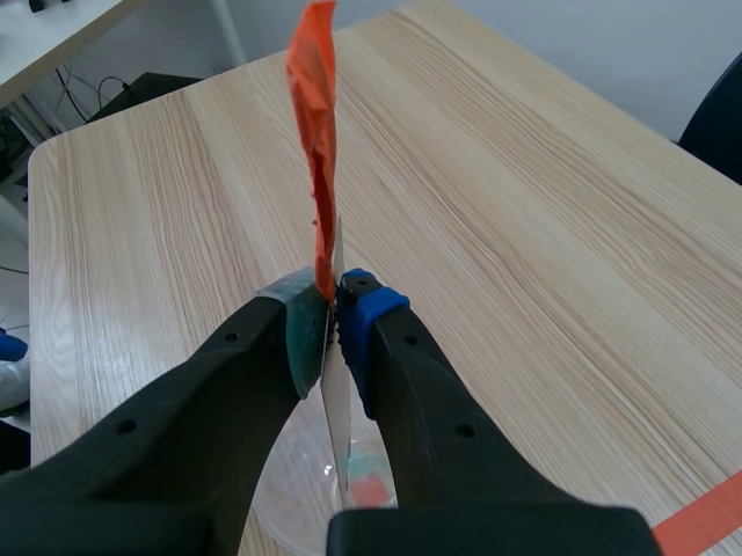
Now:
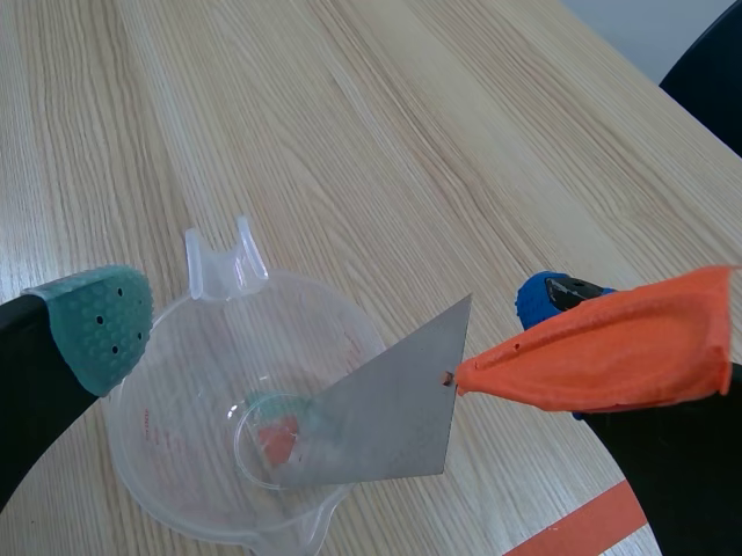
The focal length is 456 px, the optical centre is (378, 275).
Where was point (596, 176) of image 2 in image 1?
[621, 236]
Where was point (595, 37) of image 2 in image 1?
[608, 107]
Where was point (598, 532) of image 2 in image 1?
out of view
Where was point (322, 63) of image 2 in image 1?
[371, 168]
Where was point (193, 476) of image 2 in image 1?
[301, 526]
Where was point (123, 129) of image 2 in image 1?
[222, 246]
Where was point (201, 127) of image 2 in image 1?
[280, 238]
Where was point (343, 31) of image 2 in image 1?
[386, 139]
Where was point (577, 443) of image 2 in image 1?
[624, 482]
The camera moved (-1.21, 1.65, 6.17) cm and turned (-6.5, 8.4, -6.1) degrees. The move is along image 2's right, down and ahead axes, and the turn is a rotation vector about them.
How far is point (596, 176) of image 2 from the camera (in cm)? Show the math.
Match in image 1: (621, 236)
Lens distortion: small
Corrected for the turn = (621, 236) rotated by (6.5, -8.4, 6.1) degrees = (549, 209)
Parallax in x = 549 - 596 = -47 px
Pixels from centre = 549 - 378 = 171 px
Depth = (focal length * move right - pixels from centre * move ahead) / parallax = (456 * (-1.21) - 171 * 6.17) / (-47) = (-551.76 - 1055.07) / (-47) = -1606.83 / (-47) = 34.2 cm
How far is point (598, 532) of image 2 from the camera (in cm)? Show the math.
Match in image 1: out of view, so can't triangulate
Depth by eye ~ 21.7 cm
